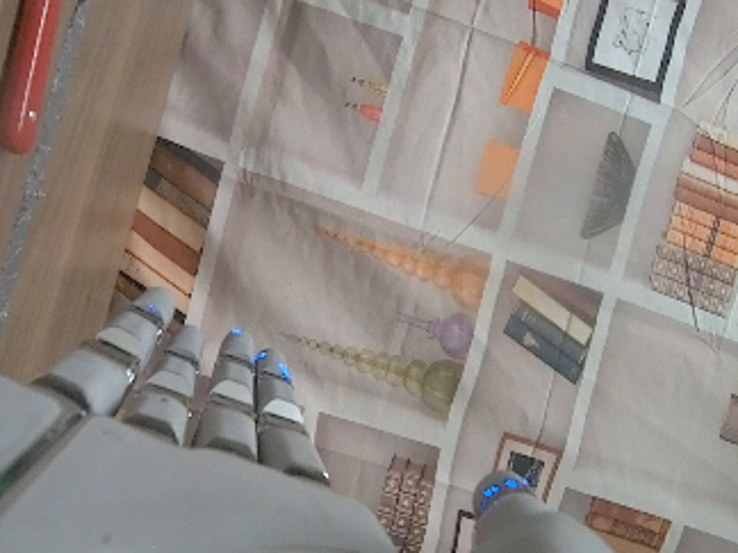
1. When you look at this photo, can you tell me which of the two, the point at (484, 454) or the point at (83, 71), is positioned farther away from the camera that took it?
point at (484, 454)
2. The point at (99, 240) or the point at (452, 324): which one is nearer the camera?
point at (99, 240)
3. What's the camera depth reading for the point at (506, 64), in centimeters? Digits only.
61.5
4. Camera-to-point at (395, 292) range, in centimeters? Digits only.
57.9
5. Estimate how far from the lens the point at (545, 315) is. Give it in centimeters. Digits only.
62.3
